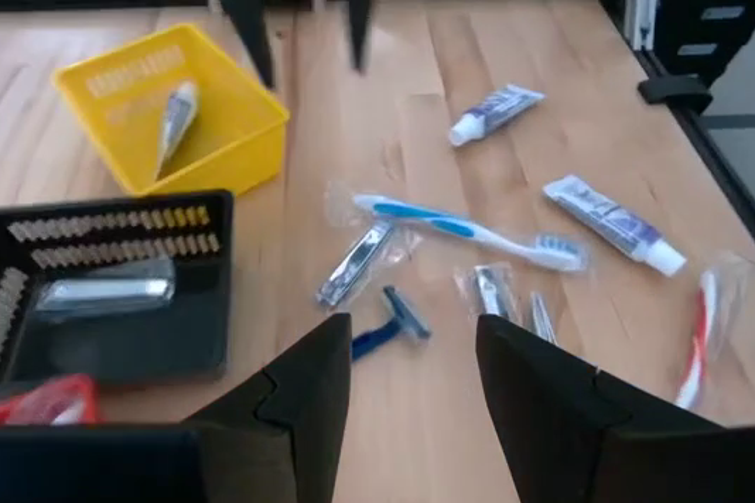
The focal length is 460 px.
Fingertips to the tube at column 177, row 113, what's the distance?
[1] 7 inches [2] 12 inches
2
